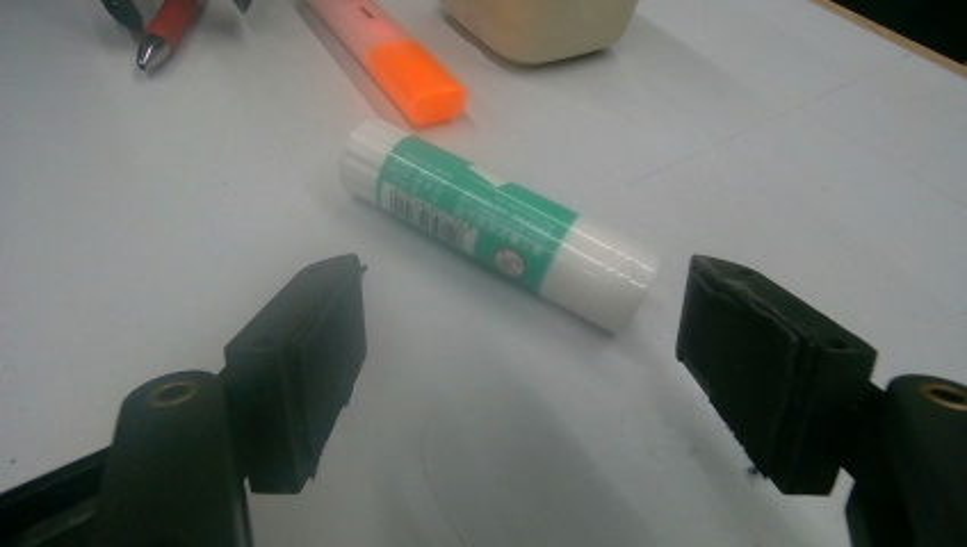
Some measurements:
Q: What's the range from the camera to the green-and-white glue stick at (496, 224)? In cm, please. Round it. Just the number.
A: 14
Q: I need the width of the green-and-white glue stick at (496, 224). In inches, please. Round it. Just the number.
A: 1
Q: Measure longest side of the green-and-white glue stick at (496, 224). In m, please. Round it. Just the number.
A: 0.10
